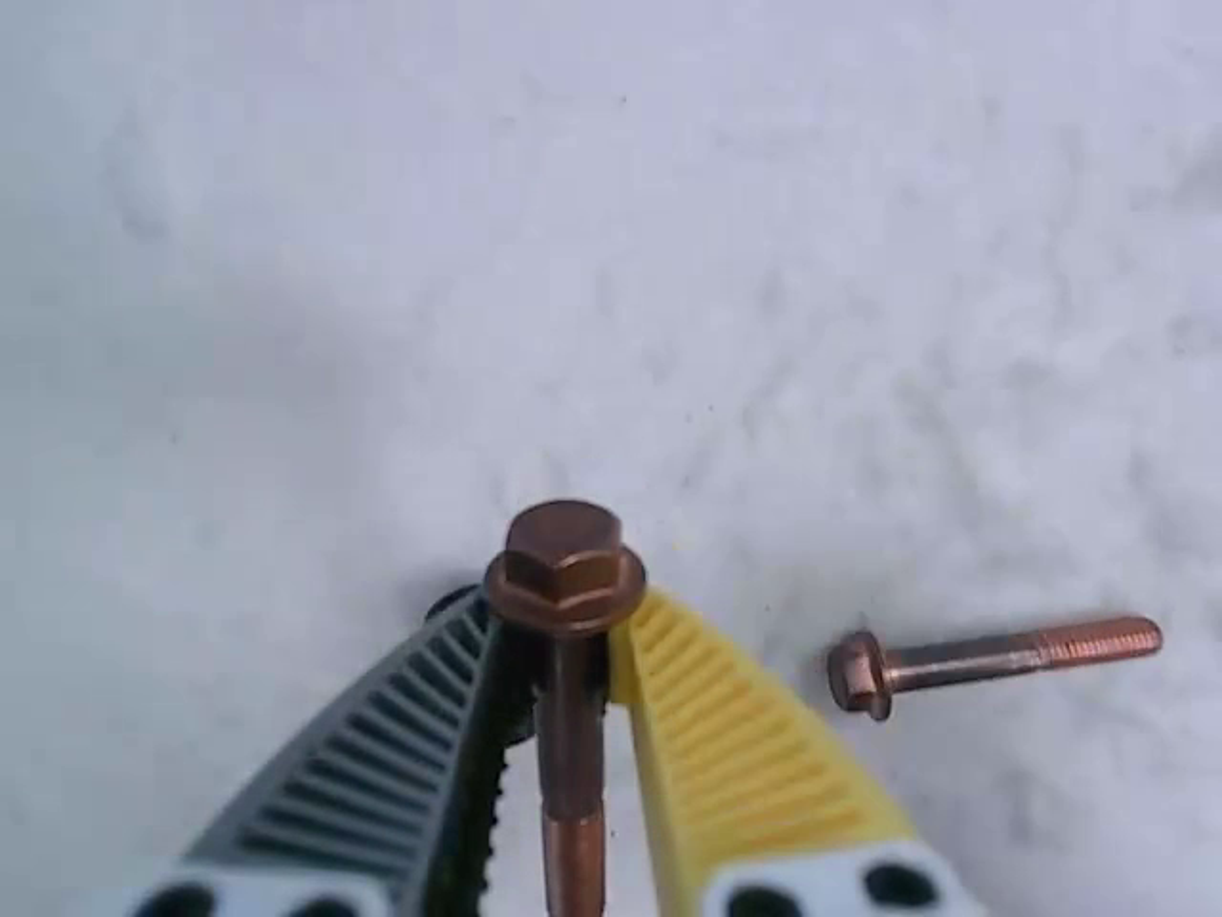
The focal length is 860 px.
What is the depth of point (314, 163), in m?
0.172
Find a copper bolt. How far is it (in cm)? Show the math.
Pixel: (867, 673)
Endpoints: (830, 677), (1096, 663)
Apparent size = √((1096 - 830)² + (677 - 663)²) = 266 px
True size ≈ 6.1 cm
Depth = focal length · true size / apparent size = 860 · 6.1 / 266 = 19.7 cm
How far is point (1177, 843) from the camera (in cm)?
21.5
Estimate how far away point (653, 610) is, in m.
0.119
